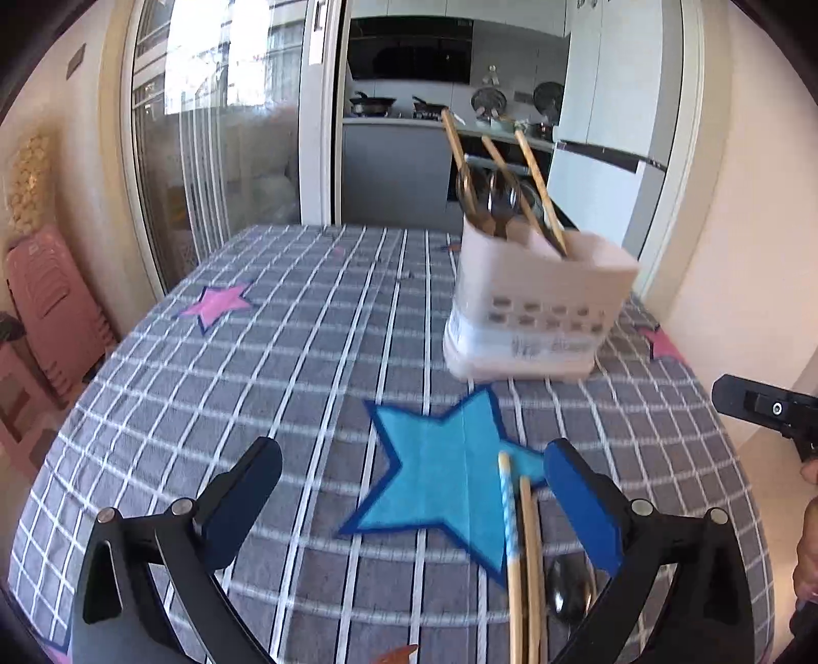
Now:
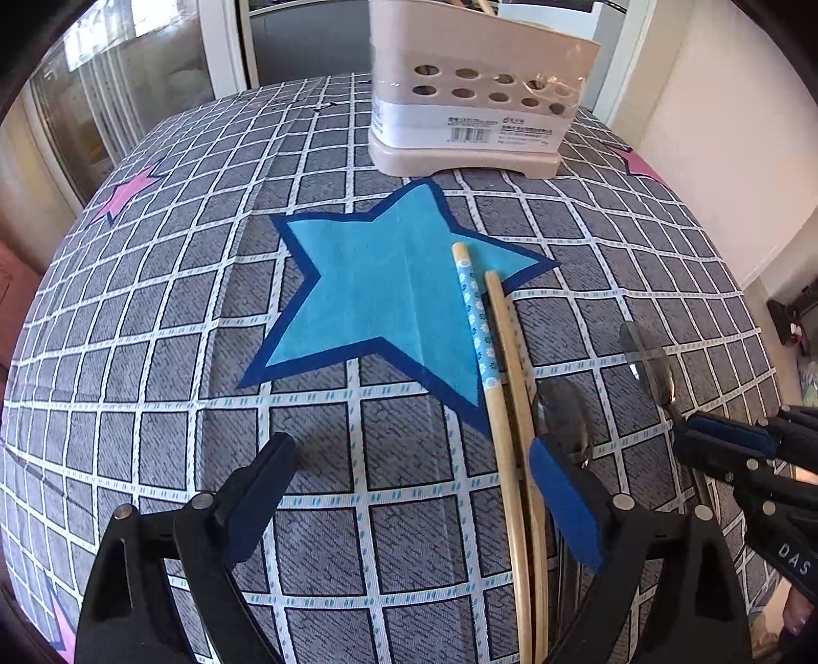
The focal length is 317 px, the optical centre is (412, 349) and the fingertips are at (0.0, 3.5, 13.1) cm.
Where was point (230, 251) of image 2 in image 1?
[329, 423]
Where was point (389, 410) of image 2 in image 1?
[442, 569]
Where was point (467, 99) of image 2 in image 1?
[528, 327]
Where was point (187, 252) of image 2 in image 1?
[288, 407]
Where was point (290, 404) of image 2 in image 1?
[375, 557]
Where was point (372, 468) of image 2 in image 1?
[426, 602]
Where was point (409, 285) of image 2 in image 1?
[465, 483]
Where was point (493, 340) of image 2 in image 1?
[519, 529]
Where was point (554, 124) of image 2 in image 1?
[592, 341]
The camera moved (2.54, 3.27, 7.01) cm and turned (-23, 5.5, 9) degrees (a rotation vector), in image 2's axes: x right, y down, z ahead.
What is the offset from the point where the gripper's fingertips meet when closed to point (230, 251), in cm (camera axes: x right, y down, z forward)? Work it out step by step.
Match in image 1: (329, 423)
Lens distortion: too large to triangulate
Depth ≈ 16.1 cm
Right of the camera ≈ -10.9 cm
Down from the camera ≈ -5.9 cm
From the fingertips = (right, down, depth) − fingertips = (-10.9, -5.9, 16.1) − (0.0, 3.5, 13.1) = (-10.9, -9.4, 3.0) cm
Between the fingers? no
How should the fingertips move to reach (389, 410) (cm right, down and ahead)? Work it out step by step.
Match in image 1: (442, 569)
Lens distortion: too large to triangulate
Depth ≈ 12.6 cm
Right of the camera = (x − centre x) × depth ÷ focal length = (389 − 412) × 12.6 ÷ 317 = -0.9 cm
Down from the camera = (y − centre y) × depth ÷ focal length = (410 − 349) × 12.6 ÷ 317 = 2.4 cm
From the fingertips = (right, down, depth) − fingertips = (-0.9, 2.4, 12.6) − (0.0, 3.5, 13.1) = (-0.9, -1.1, -0.5) cm
Between the fingers? maybe
